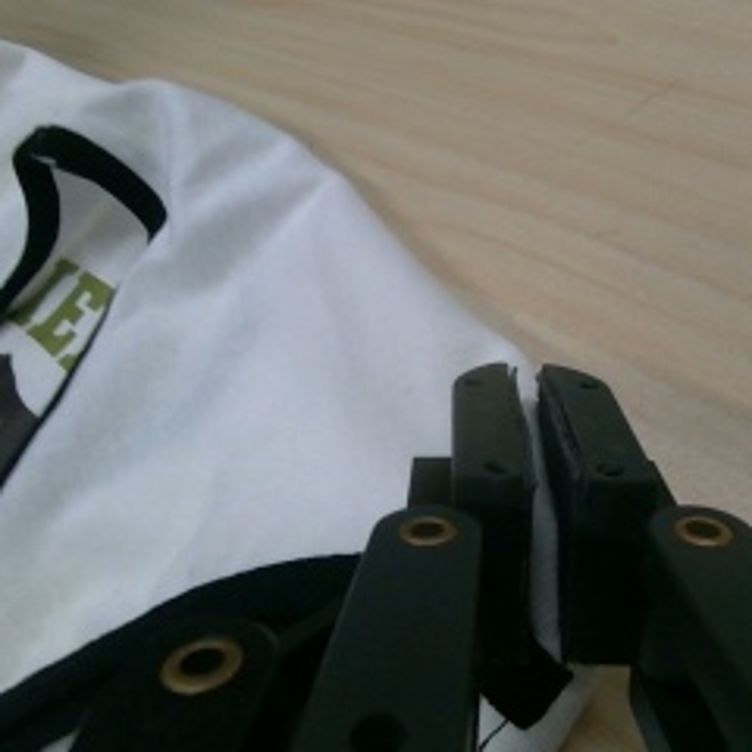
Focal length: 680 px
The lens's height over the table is 11.9 cm.
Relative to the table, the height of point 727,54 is 0.0 cm.
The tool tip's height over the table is 2.0 cm.
